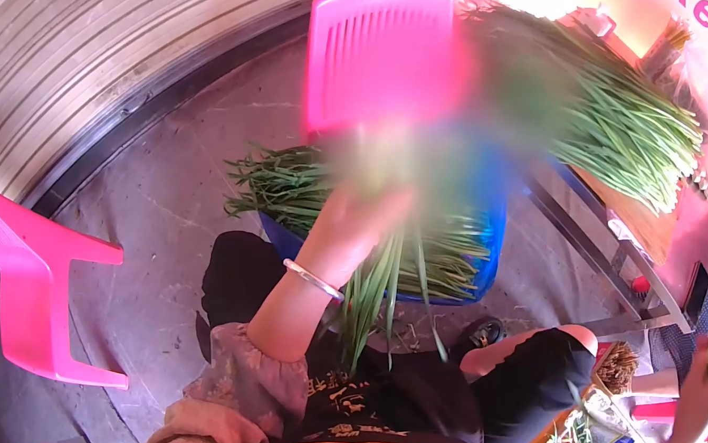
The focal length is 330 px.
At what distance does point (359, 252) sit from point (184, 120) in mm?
1025

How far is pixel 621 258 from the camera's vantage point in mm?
582

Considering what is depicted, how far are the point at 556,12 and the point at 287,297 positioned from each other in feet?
4.166

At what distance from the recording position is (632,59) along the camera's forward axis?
66.1 cm

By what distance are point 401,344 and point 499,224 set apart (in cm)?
43.8

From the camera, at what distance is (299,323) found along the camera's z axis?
269mm

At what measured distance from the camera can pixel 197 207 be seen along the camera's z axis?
3.096 ft

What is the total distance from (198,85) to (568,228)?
4.042 feet

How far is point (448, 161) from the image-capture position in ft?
1.908

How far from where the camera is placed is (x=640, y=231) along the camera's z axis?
0.424m

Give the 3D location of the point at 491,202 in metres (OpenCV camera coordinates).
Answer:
(0.262, -0.033, 0.582)

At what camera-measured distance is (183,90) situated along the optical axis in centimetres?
97.6

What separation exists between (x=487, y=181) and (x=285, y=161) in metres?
0.384

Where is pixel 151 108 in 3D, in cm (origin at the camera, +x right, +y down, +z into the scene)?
(-73.1, -36.7, 93.5)

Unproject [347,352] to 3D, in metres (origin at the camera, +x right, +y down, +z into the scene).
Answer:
(-0.012, 0.186, 0.436)

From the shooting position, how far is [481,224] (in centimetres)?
60.2

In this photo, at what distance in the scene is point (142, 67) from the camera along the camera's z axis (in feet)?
2.606
